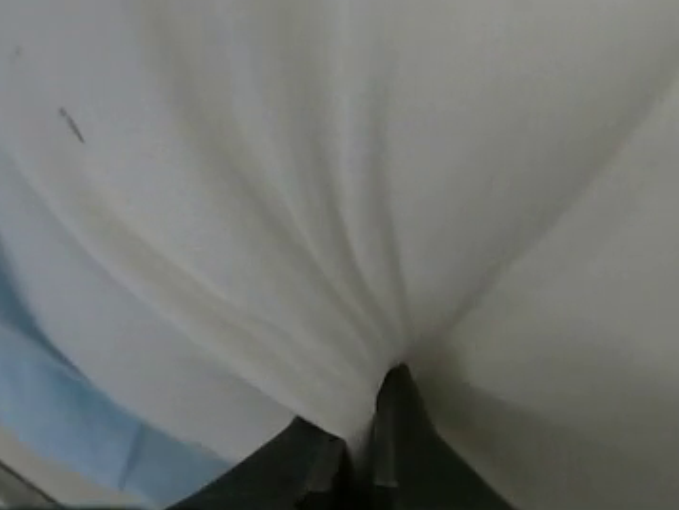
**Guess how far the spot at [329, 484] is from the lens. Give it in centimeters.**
9 cm

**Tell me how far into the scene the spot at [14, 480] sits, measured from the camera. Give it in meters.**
0.42 m

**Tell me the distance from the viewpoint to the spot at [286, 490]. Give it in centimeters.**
8 cm

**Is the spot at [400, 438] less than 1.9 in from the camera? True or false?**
false

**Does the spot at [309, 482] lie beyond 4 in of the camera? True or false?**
false

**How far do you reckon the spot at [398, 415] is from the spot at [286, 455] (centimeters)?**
2 cm

